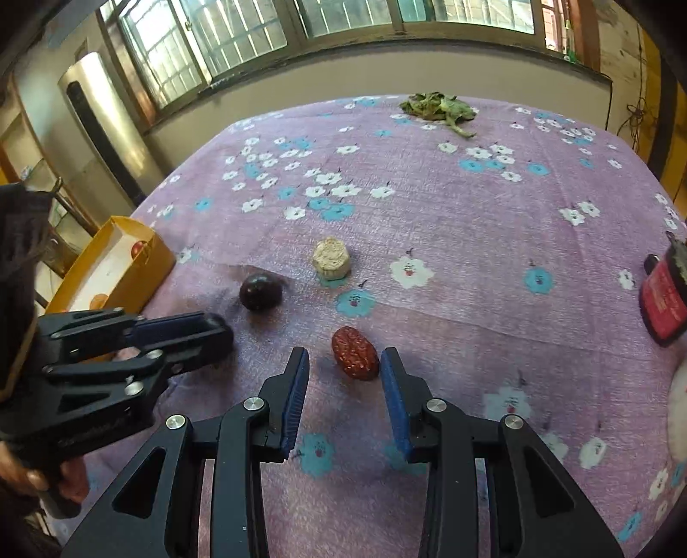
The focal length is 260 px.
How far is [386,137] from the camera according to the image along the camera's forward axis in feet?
0.929

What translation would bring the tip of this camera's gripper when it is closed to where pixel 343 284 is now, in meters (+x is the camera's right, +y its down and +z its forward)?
(0.000, -0.038, 0.037)

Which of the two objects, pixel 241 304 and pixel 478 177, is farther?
pixel 478 177

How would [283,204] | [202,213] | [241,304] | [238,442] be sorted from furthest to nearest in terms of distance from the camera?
[202,213]
[283,204]
[241,304]
[238,442]

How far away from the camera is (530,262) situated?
5.59 inches

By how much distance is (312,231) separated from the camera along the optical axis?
20.5 centimetres

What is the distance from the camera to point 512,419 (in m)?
0.064

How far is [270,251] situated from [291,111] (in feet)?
1.360

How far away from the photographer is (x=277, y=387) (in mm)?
89

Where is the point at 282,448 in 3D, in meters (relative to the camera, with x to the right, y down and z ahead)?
(-0.017, 0.047, 0.065)

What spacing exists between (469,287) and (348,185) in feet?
0.486

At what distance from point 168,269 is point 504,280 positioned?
0.954 ft

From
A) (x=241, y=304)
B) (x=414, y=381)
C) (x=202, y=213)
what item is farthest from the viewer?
(x=202, y=213)

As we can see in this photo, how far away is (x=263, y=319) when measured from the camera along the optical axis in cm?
16.4

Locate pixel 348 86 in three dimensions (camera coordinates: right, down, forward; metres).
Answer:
(0.033, -0.853, 0.893)

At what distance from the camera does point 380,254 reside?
0.570 feet

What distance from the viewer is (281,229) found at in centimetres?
21.6

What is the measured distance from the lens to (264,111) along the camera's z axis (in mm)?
1095

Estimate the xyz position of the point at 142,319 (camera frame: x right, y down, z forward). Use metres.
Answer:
(-0.122, 0.020, 0.128)

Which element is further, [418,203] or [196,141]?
[196,141]

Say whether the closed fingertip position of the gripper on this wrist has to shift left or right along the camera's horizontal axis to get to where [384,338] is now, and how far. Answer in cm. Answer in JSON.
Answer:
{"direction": "right", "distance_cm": 2.2}

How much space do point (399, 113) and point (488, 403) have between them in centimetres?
39.7

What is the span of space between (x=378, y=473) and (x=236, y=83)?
1524 mm

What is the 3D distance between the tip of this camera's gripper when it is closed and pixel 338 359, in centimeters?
0.3

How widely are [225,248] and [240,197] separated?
88 mm

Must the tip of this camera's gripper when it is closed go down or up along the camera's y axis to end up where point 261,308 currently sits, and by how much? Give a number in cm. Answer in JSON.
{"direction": "up", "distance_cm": 2.2}

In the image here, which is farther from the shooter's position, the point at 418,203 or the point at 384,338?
the point at 418,203
